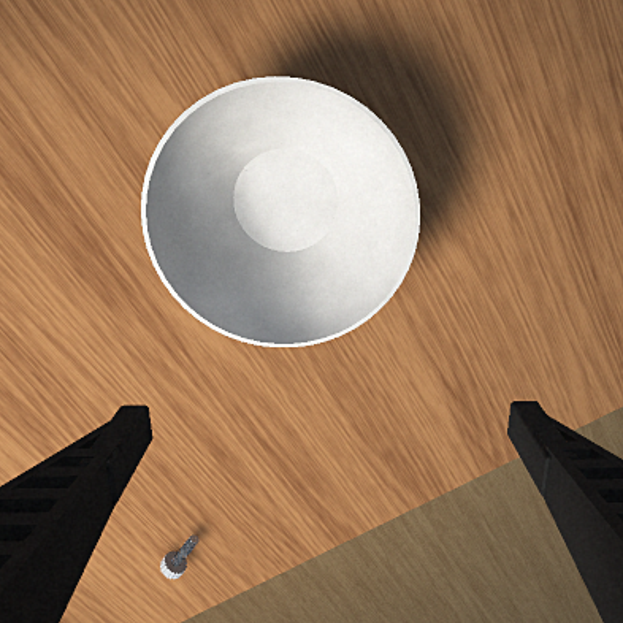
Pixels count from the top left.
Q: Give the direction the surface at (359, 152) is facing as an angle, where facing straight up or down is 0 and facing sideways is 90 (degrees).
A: 55°.
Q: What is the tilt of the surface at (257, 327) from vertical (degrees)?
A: 24°.
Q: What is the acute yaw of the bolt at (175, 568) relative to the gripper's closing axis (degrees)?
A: 54°.
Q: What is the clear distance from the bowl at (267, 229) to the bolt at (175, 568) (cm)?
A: 20.4 centimeters.
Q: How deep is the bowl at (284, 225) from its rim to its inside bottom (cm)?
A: 5.5 centimeters.
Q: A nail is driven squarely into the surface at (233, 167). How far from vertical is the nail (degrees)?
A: 49°.
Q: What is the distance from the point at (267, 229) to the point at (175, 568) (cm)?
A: 27.6 centimeters.
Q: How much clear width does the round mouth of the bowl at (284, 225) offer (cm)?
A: 13.4 centimeters.
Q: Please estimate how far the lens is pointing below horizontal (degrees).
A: 66°.
